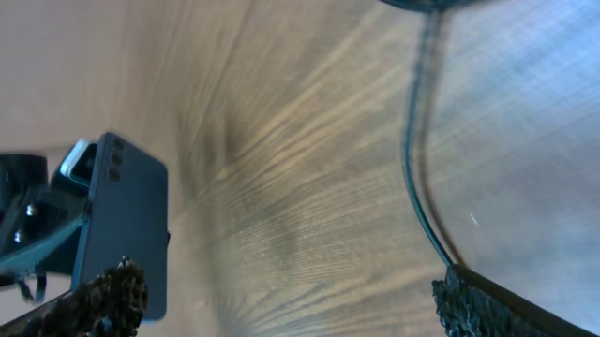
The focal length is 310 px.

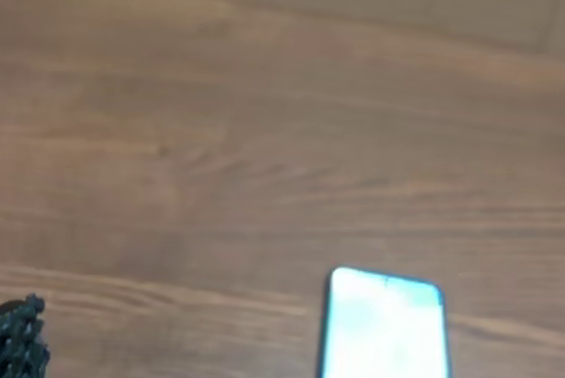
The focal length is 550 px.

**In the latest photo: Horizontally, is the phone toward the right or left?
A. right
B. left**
A.

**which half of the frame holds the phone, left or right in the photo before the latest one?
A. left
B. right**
A.

